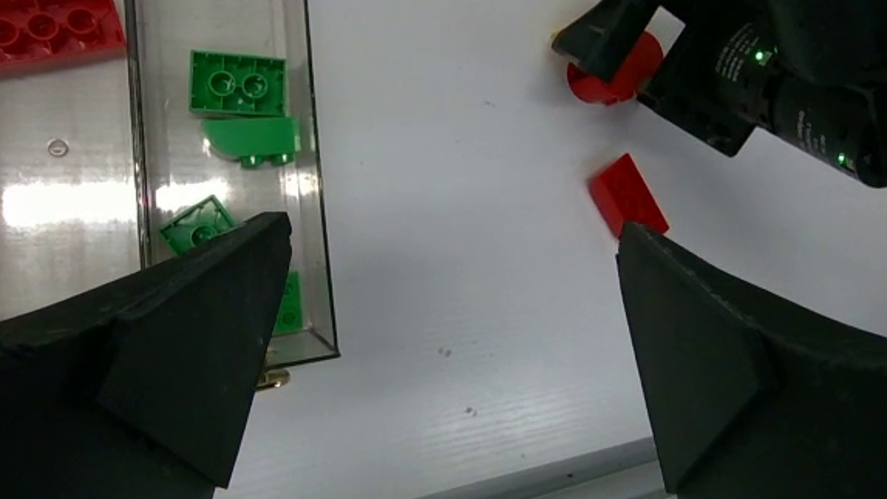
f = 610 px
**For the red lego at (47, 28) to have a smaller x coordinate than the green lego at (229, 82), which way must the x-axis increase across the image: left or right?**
Right.

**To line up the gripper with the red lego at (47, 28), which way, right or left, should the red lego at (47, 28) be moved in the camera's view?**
Right.

